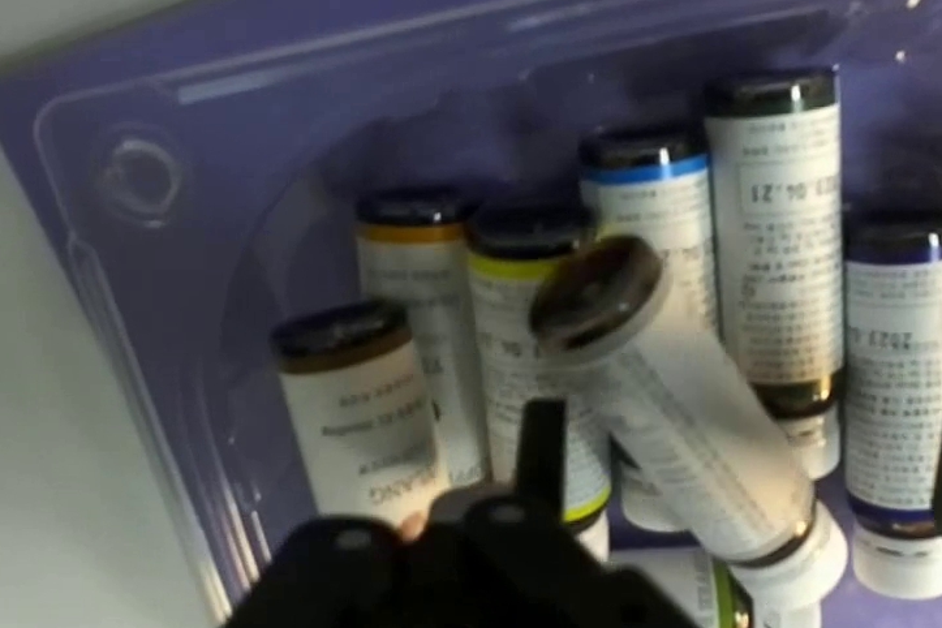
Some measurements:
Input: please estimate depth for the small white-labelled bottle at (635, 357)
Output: Somewhere near 15.1 centimeters.
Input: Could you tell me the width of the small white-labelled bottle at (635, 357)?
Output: Around 2.3 centimeters across.
